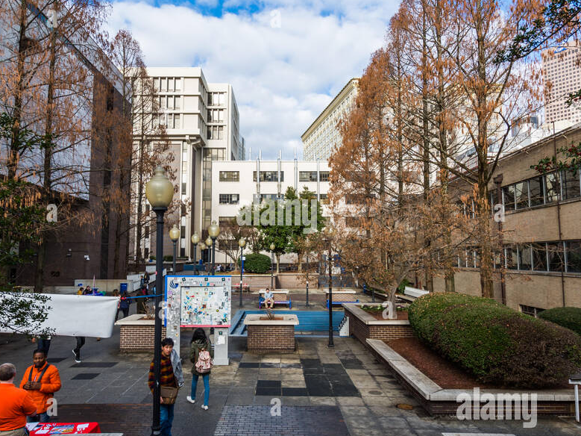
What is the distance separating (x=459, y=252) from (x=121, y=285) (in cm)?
2264

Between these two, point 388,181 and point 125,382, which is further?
point 388,181

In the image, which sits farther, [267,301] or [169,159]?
[169,159]

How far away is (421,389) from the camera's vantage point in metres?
8.74

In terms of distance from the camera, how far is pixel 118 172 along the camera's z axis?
2343cm

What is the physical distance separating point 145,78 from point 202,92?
46.1 meters

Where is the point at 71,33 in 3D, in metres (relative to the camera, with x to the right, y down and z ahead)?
(-7.82, -6.47, 14.28)

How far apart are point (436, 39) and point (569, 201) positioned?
9.22m

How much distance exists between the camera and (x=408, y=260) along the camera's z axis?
15227 millimetres

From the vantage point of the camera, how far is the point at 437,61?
15.3 m

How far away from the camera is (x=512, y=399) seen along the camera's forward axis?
27.1 ft

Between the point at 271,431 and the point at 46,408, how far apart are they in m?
4.09

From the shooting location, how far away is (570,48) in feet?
28.5

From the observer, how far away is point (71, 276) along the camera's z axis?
29833 mm

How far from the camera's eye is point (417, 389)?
8.92 meters

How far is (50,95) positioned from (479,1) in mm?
15359

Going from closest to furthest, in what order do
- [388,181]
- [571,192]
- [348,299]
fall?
[571,192] → [388,181] → [348,299]

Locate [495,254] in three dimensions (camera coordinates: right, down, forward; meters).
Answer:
(7.48, 1.43, 14.63)

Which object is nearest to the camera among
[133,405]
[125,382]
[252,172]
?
[133,405]

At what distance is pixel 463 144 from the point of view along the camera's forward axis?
16.3 m

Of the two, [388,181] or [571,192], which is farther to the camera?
[388,181]

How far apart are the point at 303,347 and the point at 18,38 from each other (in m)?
14.9

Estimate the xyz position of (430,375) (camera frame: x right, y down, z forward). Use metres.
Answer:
(3.75, 4.27, 10.41)
